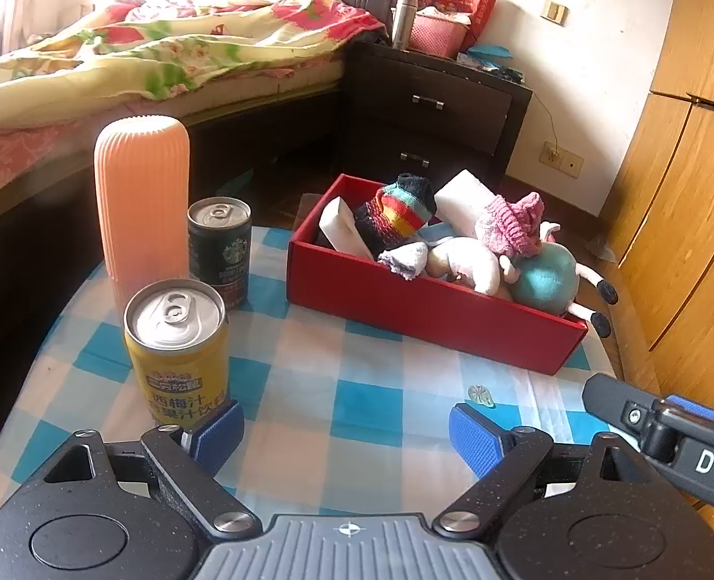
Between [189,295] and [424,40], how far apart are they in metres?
1.17

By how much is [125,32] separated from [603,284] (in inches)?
36.84

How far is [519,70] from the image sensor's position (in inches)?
43.55

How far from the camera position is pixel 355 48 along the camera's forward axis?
0.95 meters

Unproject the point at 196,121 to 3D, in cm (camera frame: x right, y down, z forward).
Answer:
(-27.4, -29.7, 57.7)

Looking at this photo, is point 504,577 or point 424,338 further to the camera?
point 424,338

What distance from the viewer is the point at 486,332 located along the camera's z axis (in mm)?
322

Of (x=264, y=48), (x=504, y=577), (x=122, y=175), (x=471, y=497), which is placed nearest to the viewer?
(x=504, y=577)

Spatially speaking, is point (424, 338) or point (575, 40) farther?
point (575, 40)

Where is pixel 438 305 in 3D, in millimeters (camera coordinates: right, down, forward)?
(68, 13, 316)

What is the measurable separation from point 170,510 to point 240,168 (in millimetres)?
804

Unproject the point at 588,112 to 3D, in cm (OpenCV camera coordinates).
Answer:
(81.9, -64.8, 107.8)

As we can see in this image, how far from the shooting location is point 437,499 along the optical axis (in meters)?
0.23

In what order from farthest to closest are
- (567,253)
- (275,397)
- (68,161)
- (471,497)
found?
1. (68,161)
2. (567,253)
3. (275,397)
4. (471,497)

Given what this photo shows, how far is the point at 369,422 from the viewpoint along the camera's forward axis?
10.50 inches

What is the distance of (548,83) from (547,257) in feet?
3.84

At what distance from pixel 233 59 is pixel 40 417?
2.183 ft

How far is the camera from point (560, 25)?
3.135 feet

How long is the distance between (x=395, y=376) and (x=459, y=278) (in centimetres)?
10.1

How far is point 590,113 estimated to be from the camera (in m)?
1.08

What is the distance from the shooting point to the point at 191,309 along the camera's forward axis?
0.573 feet

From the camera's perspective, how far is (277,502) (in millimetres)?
207
